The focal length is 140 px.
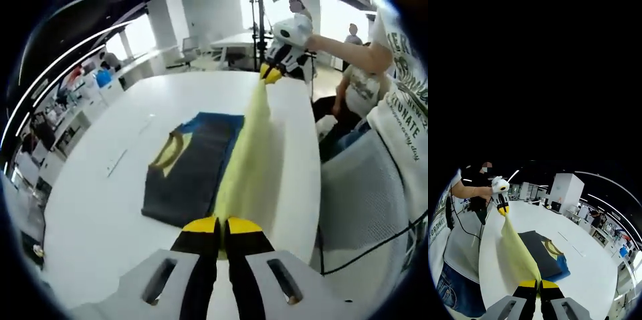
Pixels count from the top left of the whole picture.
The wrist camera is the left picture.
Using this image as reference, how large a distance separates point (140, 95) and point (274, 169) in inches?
31.17

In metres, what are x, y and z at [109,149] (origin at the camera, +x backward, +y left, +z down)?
(-0.432, 0.436, -0.034)

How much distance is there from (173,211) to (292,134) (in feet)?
1.159

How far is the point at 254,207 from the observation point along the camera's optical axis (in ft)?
0.856

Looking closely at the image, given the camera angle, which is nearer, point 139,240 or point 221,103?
point 139,240

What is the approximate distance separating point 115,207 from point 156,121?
0.332m

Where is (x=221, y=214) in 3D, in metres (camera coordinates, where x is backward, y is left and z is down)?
(-0.121, -0.001, 0.051)

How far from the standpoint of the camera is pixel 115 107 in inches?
26.57

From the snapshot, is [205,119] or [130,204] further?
[205,119]

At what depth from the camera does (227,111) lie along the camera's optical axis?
44.7 centimetres

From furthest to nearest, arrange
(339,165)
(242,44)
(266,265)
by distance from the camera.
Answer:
(242,44) > (339,165) > (266,265)

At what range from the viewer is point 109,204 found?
295 mm

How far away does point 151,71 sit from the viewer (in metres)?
2.264

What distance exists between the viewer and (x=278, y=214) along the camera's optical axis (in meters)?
0.244

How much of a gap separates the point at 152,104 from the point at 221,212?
61.3cm

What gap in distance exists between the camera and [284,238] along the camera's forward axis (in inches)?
8.41

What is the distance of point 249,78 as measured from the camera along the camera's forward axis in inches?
23.38
